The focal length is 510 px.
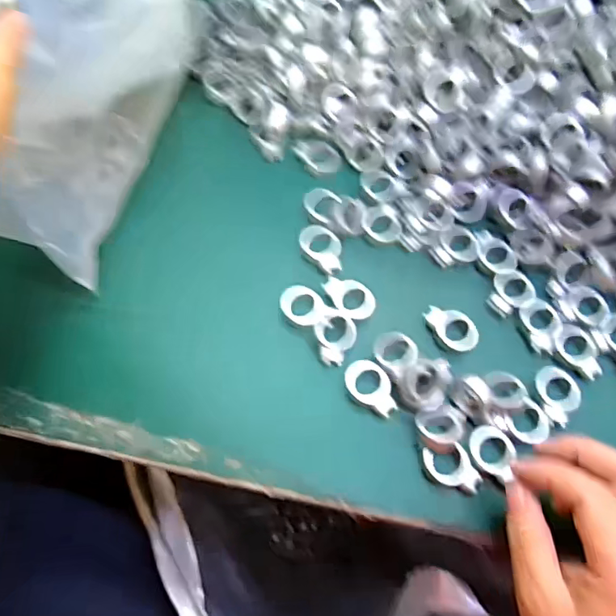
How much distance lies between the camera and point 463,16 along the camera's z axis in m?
0.401

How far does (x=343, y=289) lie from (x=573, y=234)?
0.555 feet

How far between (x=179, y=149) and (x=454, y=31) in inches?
9.35

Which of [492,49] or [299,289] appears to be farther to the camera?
[492,49]

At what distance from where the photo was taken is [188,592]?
372 mm

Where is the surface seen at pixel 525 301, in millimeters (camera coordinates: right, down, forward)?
(152, -4, 358)

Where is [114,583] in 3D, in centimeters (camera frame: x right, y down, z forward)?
(-14.9, 21.2, 39.5)

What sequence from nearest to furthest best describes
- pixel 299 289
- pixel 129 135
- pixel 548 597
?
pixel 548 597 → pixel 299 289 → pixel 129 135

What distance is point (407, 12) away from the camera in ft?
1.311

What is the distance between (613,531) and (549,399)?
0.329 feet

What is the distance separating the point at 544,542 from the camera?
25.6 centimetres

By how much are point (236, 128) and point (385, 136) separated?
0.384 feet

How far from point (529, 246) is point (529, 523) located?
0.644 feet

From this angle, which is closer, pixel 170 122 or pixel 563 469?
pixel 563 469

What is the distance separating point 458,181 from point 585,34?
0.146 m

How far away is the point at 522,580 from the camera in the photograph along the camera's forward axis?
252 millimetres

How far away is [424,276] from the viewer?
366 millimetres

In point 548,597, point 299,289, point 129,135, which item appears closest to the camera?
point 548,597

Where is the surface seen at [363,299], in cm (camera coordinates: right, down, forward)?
(3.7, -0.6, 34.6)

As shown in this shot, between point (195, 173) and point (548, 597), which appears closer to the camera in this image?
point (548, 597)

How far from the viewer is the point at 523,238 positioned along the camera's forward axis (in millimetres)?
375

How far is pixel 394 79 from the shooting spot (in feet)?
1.315

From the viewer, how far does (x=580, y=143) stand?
362 mm
